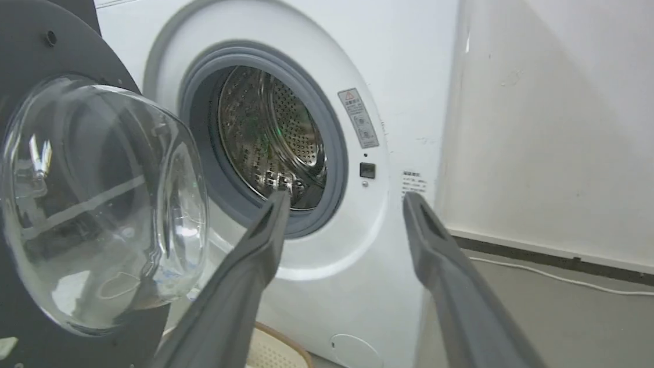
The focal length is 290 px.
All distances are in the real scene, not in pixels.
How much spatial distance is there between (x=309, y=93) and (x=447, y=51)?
0.592 feet

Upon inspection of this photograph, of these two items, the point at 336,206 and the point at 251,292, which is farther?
the point at 336,206

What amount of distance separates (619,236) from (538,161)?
30.8 centimetres

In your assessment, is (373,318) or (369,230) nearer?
(369,230)

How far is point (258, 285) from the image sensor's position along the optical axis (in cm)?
8.2

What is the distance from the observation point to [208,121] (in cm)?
56.7

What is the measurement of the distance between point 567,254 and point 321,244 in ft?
2.582

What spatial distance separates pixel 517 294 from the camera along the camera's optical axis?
2.499 feet

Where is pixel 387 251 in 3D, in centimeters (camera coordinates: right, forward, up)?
(8.9, 41.4, -9.8)

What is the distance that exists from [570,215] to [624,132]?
0.251 m

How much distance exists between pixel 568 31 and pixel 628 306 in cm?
72.4

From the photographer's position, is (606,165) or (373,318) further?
(606,165)

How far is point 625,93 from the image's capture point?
596mm

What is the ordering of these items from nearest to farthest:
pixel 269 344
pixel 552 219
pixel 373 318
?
pixel 373 318, pixel 269 344, pixel 552 219

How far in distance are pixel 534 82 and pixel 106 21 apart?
91.3cm

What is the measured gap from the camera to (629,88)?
1.930 feet

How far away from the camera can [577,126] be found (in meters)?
0.665

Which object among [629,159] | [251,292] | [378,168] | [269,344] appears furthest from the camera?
[629,159]

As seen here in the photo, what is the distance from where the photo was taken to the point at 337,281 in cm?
49.0

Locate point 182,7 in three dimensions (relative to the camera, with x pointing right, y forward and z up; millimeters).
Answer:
(-209, 413, 256)

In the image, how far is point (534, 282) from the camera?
31.08 inches

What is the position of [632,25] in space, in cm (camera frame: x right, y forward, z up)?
(65.2, 54.3, 33.9)

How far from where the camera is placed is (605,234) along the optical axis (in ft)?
2.396
